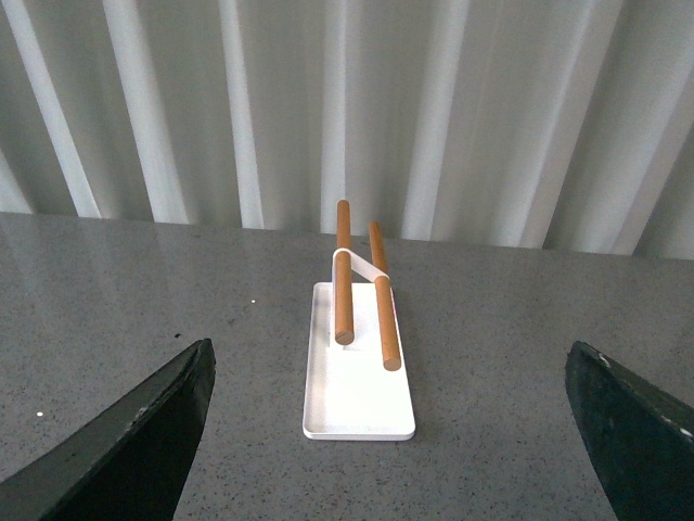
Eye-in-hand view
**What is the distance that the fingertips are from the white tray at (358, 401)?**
14.0 in

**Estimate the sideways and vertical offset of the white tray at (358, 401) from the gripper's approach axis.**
0.1 in right / 10.5 in down

